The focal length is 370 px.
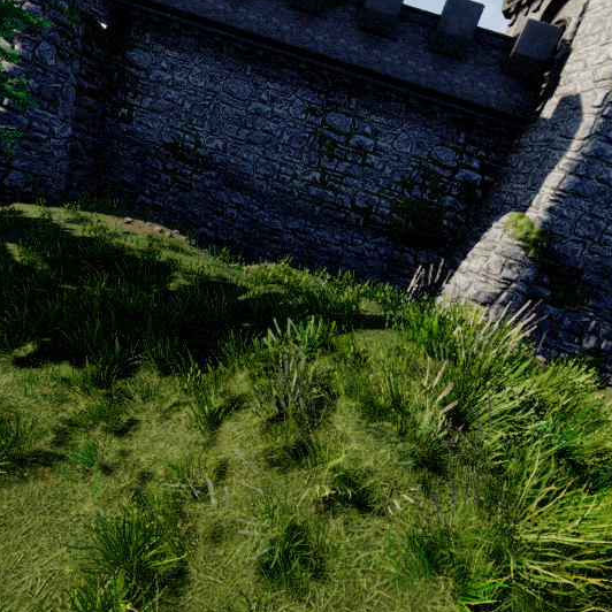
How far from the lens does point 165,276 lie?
33.8 ft

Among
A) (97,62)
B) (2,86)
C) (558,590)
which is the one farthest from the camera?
(97,62)

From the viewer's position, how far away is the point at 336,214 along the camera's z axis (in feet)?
58.2

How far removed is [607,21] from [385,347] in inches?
599

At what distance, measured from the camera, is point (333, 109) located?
1620 centimetres

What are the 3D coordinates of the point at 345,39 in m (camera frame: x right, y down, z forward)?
(1.63, -11.17, 14.81)

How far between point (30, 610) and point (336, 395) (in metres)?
3.85

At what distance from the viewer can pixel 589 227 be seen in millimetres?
13526

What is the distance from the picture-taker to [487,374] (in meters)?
5.51

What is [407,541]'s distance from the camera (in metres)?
3.80

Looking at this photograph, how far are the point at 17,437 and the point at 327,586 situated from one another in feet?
15.0

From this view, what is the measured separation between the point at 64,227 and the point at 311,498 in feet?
38.1

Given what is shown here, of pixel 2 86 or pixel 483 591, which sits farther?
pixel 2 86

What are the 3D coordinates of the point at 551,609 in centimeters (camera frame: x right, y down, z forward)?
(219, 270, 358)

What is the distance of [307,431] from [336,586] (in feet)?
5.27

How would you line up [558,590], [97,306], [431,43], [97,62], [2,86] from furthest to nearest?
1. [97,62]
2. [431,43]
3. [2,86]
4. [97,306]
5. [558,590]

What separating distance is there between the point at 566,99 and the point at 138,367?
54.7 feet

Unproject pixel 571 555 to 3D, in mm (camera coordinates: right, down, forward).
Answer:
(2332, 2184, 3514)

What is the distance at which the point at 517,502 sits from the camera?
162 inches

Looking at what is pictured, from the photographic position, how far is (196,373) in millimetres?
6682

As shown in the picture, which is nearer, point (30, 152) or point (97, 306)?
point (97, 306)

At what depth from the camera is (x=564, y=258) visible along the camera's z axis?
1394cm

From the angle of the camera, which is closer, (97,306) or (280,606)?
(280,606)
